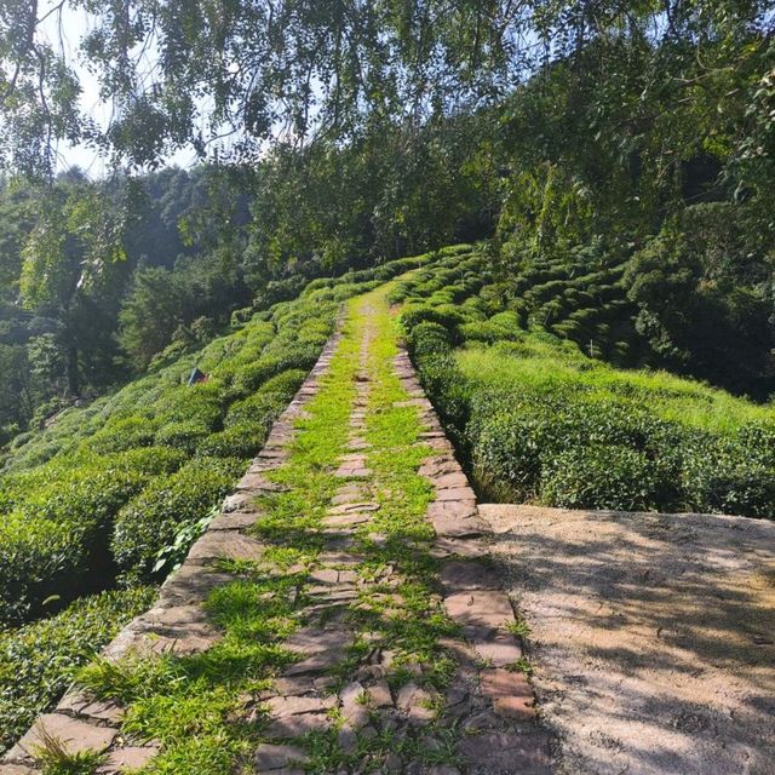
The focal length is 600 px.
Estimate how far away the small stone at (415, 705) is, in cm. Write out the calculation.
Endpoints: (413, 681), (413, 723)
Actual size ~ 16.6 cm
Size in the image = 723 - 681 = 42 px
Depth = focal length * actual size / size in the image = 600 * 16.6 / 42 = 237.1 cm
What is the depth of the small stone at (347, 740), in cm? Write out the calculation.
Endpoints: (346, 724), (346, 754)
Actual size ~ 11.1 cm
Size in the image = 754 - 724 = 30 px
Depth = focal length * actual size / size in the image = 600 * 11.1 / 30 = 222.0 cm
